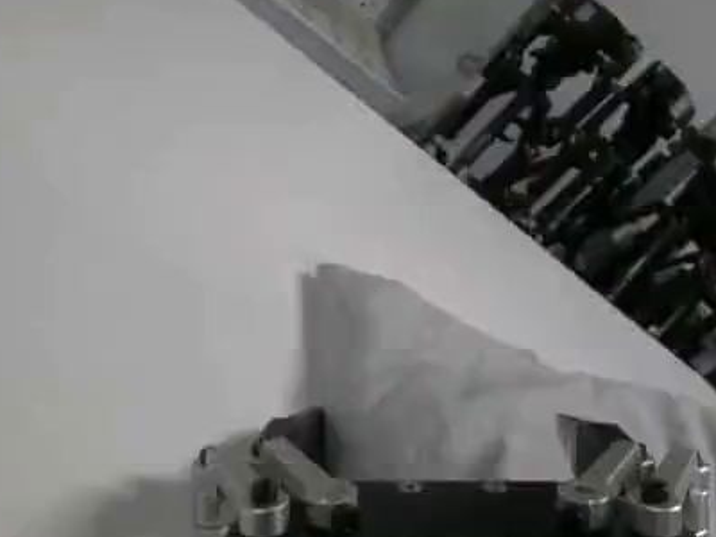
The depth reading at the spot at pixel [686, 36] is 1.60 m.
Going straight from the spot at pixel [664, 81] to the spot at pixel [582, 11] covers 0.27 m.
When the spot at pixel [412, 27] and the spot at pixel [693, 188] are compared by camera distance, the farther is the spot at pixel [693, 188].
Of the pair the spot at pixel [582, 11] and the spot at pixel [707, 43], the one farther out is the spot at pixel [707, 43].
